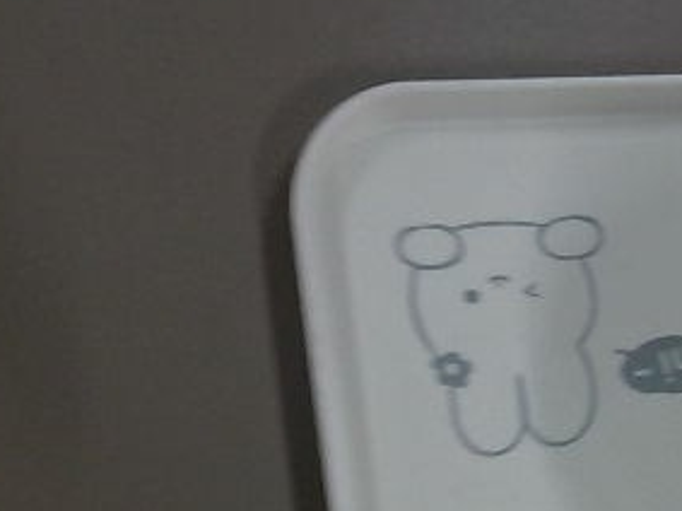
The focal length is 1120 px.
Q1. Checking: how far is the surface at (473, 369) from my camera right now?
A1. 11.7 in

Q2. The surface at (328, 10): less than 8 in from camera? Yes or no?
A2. No

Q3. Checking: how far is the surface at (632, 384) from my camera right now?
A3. 12.1 in

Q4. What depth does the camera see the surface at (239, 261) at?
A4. 11.3 in

